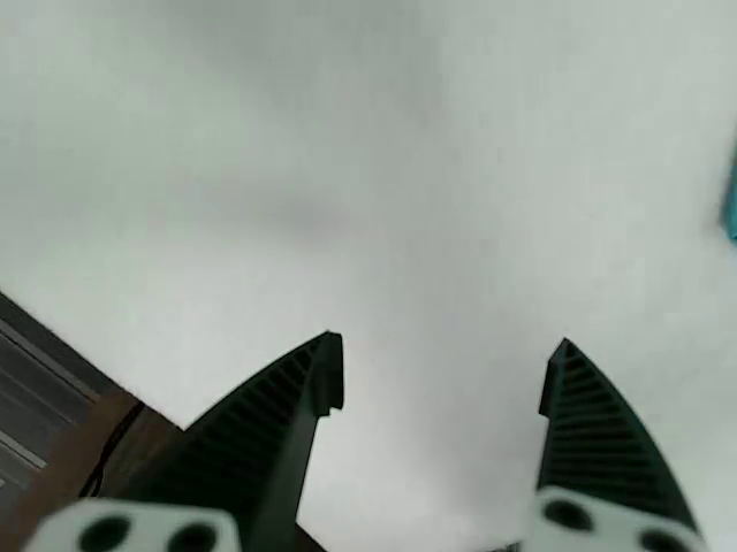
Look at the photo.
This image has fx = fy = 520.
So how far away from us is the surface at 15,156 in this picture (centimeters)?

~16.0 cm

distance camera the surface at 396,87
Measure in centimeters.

~15.4 cm

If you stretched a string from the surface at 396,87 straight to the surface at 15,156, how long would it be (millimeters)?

~118 mm

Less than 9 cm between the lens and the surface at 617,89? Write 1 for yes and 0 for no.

0

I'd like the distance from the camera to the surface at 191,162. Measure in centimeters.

~16.1 cm

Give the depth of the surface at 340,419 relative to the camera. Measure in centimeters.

~20.0 cm

